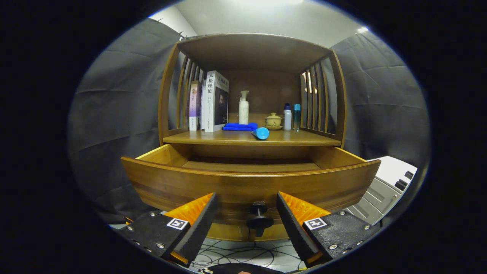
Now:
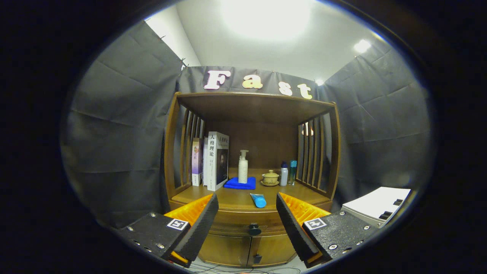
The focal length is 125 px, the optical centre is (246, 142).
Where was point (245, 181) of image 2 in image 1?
[246, 122]
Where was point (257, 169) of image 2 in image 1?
[259, 114]
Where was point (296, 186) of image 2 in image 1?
[300, 132]
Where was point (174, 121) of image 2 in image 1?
[172, 65]
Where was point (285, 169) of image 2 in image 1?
[288, 111]
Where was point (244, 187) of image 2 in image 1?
[245, 128]
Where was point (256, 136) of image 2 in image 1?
[257, 83]
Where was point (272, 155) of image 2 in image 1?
[274, 102]
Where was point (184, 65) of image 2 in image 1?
[182, 37]
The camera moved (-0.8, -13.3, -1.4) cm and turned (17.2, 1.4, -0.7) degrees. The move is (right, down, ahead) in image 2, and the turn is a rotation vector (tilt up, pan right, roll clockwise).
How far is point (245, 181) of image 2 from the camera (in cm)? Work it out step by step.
In image 1: (246, 122)
Lens distortion: too large to triangulate
Estimated depth ≈ 55.4 cm
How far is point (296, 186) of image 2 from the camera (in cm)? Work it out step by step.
In image 1: (300, 132)
Lens distortion: too large to triangulate
Estimated depth ≈ 53.6 cm
